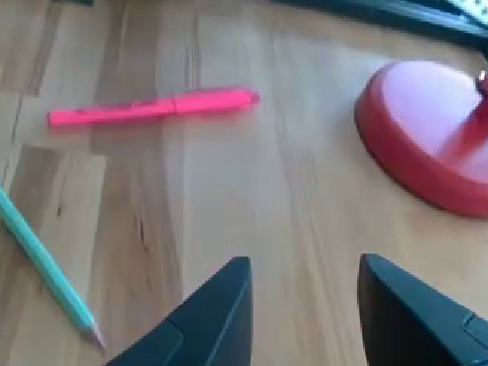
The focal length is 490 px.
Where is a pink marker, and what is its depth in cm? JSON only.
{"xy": [153, 106], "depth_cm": 29.8}
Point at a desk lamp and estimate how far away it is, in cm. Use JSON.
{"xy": [450, 155], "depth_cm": 32.7}
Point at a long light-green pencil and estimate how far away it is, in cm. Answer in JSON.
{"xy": [14, 217], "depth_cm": 23.0}
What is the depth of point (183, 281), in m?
0.24
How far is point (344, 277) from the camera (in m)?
0.27
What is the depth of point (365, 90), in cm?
36.8
